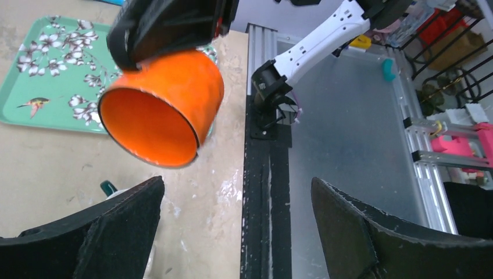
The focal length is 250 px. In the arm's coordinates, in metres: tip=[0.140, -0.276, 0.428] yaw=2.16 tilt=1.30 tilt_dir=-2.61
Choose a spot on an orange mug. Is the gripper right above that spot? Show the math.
Orange mug: pixel (158, 107)
Going straight down, the gripper lands at: (202, 240)
Gap right in the image ≈ -0.068 m
Gap up in the image ≈ 0.095 m
Image right, in the arm's axes = (cos(yaw), sin(yaw)) = (cos(2.16), sin(2.16)) = (-0.556, 0.831)
Image up, in the arm's axes = (-sin(yaw), cos(yaw)) = (-0.831, -0.556)
Move = gap right × image right + gap up × image up = -0.068 × (-0.556, 0.831) + 0.095 × (-0.831, -0.556) = (-0.041, -0.109) m
Target = tip + move = (0.140, -0.276) + (-0.041, -0.109) = (0.099, -0.385) m
Length of the move = √((-0.041)² + (-0.109)²) = 0.116 m
Lined up (within 0.02 m)? 0.116 ≥ 0.02, so no
